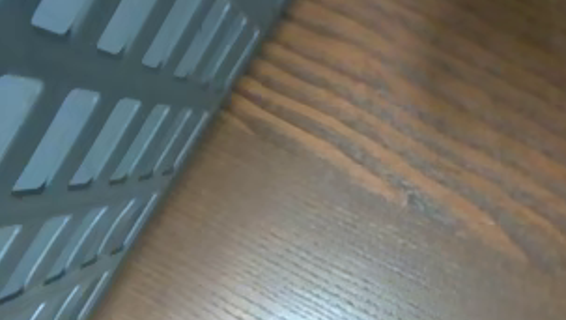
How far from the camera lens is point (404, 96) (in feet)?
0.893

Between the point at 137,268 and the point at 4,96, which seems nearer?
the point at 4,96

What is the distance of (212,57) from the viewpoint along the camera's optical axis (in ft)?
0.688

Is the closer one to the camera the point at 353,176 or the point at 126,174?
the point at 126,174

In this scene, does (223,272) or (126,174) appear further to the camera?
(223,272)

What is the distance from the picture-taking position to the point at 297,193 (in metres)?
0.283

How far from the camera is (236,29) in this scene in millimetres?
214

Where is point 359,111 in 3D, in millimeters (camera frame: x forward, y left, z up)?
(277, -36, 22)

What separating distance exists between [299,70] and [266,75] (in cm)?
1.6

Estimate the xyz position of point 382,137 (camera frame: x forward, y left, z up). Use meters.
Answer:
(0.274, -0.045, 0.010)

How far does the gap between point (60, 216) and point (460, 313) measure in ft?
0.563

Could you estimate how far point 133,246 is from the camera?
30.2 cm

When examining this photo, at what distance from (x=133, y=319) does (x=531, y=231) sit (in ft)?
0.629

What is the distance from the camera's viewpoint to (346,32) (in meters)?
0.280

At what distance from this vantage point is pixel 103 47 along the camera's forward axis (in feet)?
0.469

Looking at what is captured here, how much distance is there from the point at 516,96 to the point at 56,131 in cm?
19.1

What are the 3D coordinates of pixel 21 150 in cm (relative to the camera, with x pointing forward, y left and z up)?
(13.9, 5.4, 0.2)

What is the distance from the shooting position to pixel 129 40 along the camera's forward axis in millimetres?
152

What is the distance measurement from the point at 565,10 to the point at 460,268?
4.87 inches

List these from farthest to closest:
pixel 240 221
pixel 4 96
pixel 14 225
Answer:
1. pixel 240 221
2. pixel 14 225
3. pixel 4 96

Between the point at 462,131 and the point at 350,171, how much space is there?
5.4 cm

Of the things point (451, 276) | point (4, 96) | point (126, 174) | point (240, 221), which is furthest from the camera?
point (240, 221)

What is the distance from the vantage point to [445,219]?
26.5cm
